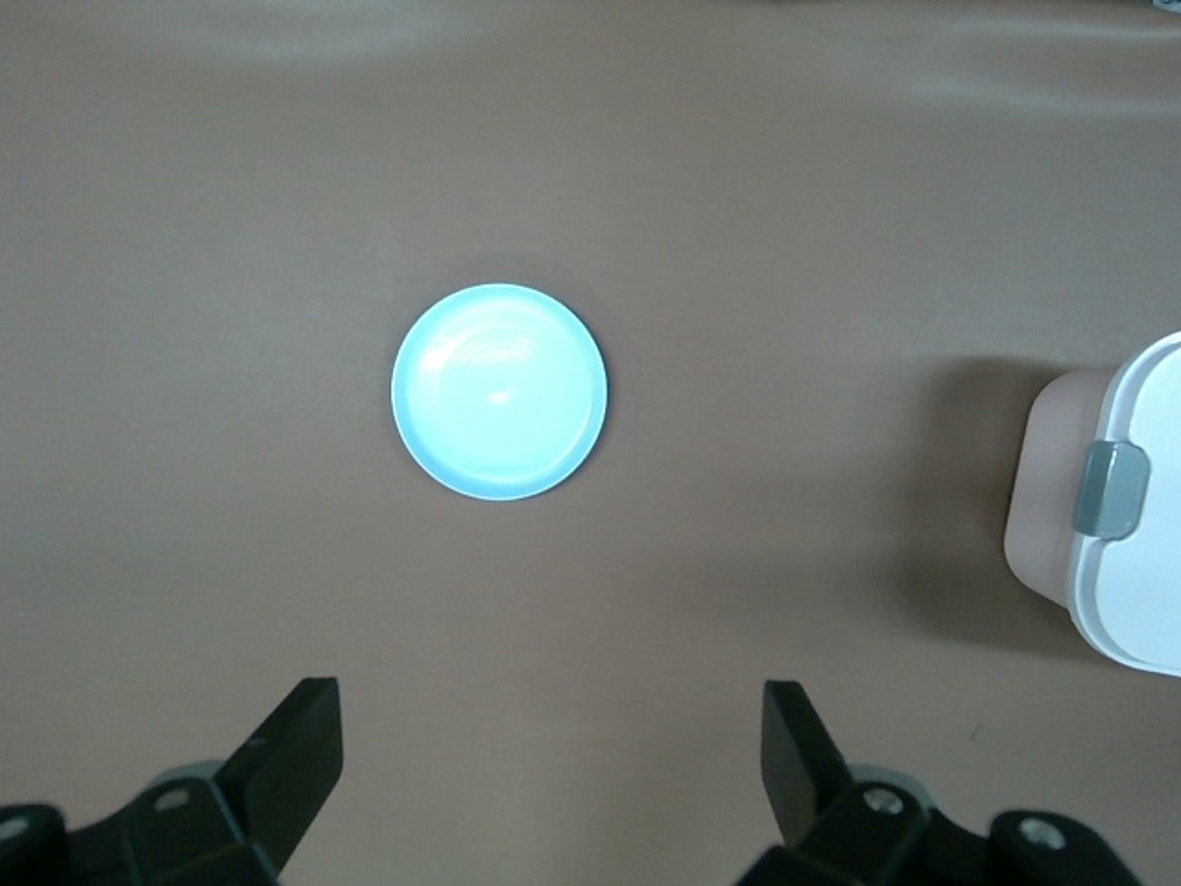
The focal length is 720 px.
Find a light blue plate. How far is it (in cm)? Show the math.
Pixel: (499, 392)
Opposite edges: (392, 392), (606, 392)
Span in the image = 606 - 392 = 214 px
Actual span ≈ 18.4 cm
Distance = focal length * actual span / span in the image = 720 * 18.4 / 214 = 61.9 cm
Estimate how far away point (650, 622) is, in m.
0.645
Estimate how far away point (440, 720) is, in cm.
65.3
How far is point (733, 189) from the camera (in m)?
0.618
